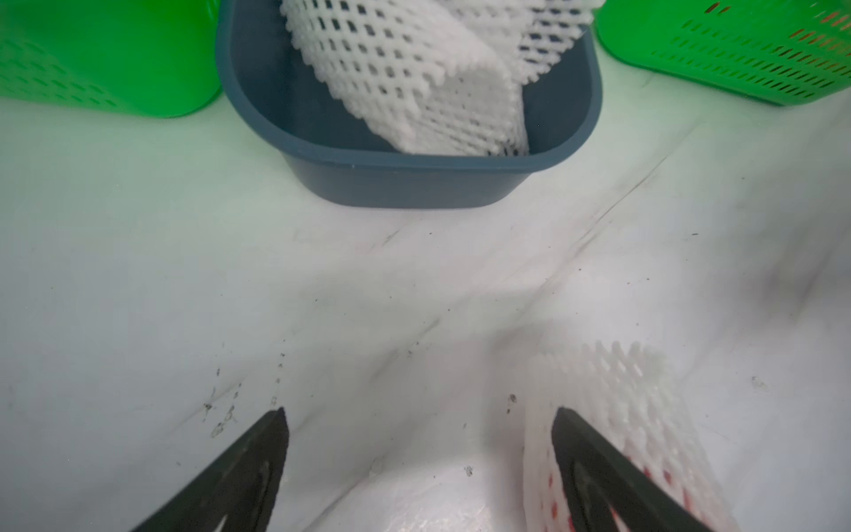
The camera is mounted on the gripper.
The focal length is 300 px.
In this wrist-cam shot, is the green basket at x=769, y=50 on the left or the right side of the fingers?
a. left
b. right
b. right
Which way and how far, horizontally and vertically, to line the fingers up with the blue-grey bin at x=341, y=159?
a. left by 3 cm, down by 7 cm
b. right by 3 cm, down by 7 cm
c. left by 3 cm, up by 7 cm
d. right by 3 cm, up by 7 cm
c. left by 3 cm, up by 7 cm
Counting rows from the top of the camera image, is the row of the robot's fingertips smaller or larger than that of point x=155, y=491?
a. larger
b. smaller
b. smaller
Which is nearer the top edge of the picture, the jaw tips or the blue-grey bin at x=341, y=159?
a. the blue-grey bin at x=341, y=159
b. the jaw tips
a. the blue-grey bin at x=341, y=159
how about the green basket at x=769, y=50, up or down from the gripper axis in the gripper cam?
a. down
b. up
b. up
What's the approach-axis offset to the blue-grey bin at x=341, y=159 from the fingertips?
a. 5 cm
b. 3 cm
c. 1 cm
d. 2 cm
a. 5 cm
